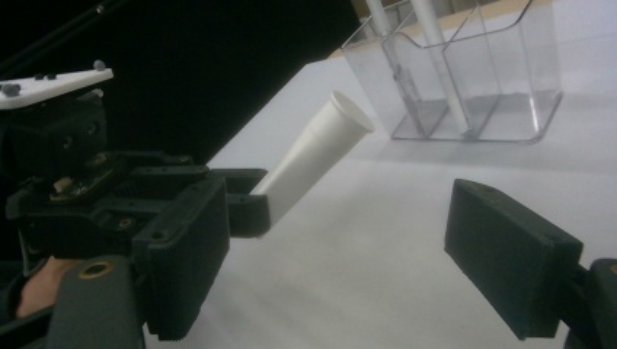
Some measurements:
true distance the spot at pixel (464, 221) to the spot at pixel (73, 29) - 127.9 cm.
estimated depth of the spot at pixel (328, 284) - 22.5 cm.
estimated depth of the spot at pixel (376, 316) - 18.9 cm.
the spot at pixel (339, 70) range from camera - 52.6 cm.
lens-to-spot at pixel (485, 50) distance - 18.5 cm.
